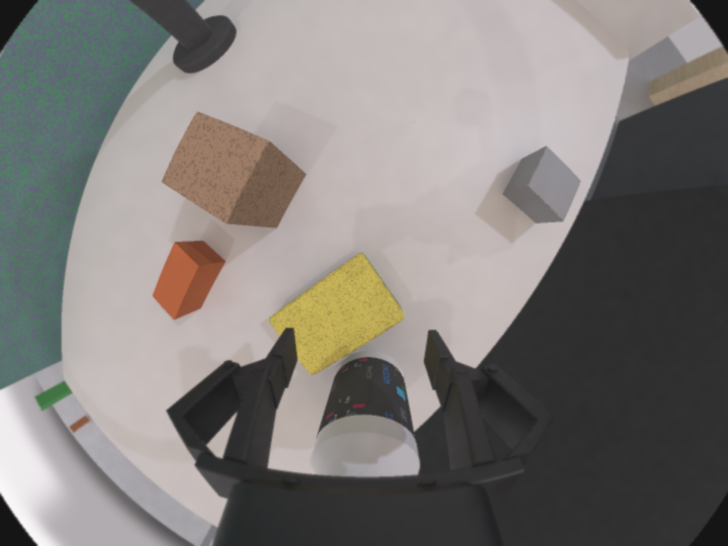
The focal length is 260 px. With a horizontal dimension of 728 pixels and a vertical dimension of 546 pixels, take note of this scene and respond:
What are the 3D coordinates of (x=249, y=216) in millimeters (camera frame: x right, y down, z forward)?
(-80, -39, 170)

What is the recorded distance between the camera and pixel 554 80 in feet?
0.644

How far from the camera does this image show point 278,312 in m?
0.215

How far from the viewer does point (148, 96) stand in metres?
0.218

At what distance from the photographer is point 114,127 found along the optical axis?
225 millimetres

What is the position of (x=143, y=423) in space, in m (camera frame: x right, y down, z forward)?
(-0.377, 0.256, 0.286)

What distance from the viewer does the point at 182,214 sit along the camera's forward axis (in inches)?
9.32

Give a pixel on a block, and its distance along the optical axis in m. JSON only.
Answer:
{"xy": [187, 277], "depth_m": 0.196}

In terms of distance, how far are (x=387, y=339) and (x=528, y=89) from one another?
0.312m

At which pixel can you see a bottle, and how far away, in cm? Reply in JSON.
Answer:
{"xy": [366, 421], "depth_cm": 14.0}

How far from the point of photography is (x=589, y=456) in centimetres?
25.9

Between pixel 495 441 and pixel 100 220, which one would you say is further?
pixel 495 441

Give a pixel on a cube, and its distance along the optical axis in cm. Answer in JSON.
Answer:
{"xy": [543, 187], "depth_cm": 17.3}

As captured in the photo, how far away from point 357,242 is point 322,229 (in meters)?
0.034

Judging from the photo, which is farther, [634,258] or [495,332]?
[634,258]

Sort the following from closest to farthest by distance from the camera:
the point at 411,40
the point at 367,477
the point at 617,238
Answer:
1. the point at 367,477
2. the point at 411,40
3. the point at 617,238

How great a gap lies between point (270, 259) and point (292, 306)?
2.21 inches

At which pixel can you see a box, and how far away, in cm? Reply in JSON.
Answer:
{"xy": [233, 173], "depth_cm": 14.0}

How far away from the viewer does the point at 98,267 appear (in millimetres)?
253

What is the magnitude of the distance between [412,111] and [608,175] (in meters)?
1.420

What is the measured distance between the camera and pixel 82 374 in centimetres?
28.9

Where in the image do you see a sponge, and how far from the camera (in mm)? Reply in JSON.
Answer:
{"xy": [339, 314], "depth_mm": 212}
